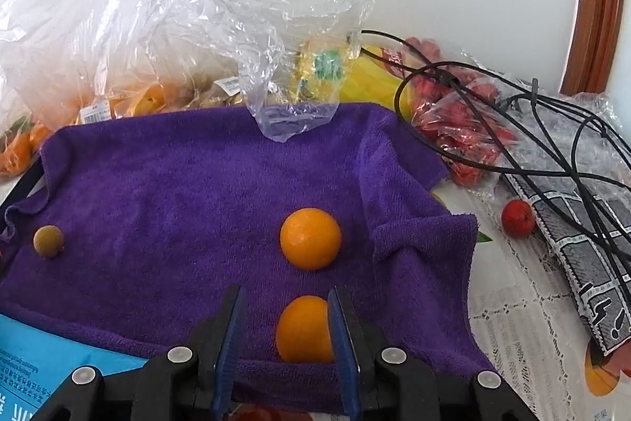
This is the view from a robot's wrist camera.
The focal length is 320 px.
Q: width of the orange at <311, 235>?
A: 3.3 cm
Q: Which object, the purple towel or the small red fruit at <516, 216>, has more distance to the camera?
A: The purple towel
